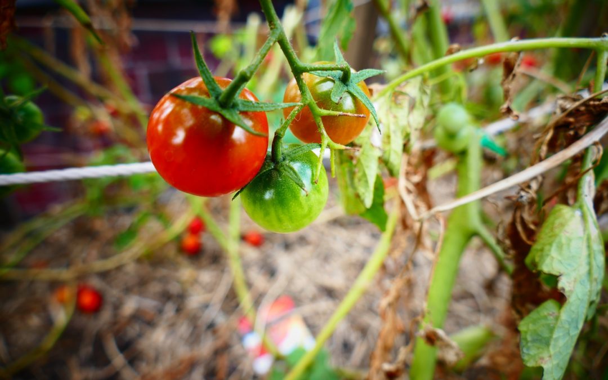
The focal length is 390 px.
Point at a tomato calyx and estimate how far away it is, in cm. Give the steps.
Position in the image: (220, 101)
Edge pixels: (196, 67), (266, 135)
Apparent size = √((266 − 196)² + (135 − 67)²) = 98 px
True size ≈ 2.3 cm
Depth = focal length × true size / apparent size = 390 × 2.3 / 98 = 9.2 cm
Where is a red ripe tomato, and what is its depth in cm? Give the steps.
Position in the image: (205, 143)
Edge pixels: (149, 121), (260, 166)
Apparent size = √((260 − 149)² + (166 − 121)²) = 120 px
True size ≈ 3.0 cm
Depth = focal length × true size / apparent size = 390 × 3.0 / 120 = 9.8 cm
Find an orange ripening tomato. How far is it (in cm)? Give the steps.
Position in the image: (325, 102)
Edge pixels: (283, 97), (365, 124)
Apparent size = √((365 − 283)² + (124 − 97)²) = 86 px
True size ≈ 2.5 cm
Depth = focal length × true size / apparent size = 390 × 2.5 / 86 = 11.3 cm
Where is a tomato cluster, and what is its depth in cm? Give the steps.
Position in the image: (243, 151)
Edge pixels: (148, 147), (356, 137)
Apparent size = √((356 − 148)² + (147 − 137)²) = 208 px
True size ≈ 5.5 cm
Depth = focal length × true size / apparent size = 390 × 5.5 / 208 = 10.3 cm
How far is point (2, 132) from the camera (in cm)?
14.7
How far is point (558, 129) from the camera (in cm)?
15.2
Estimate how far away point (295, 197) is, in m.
0.118
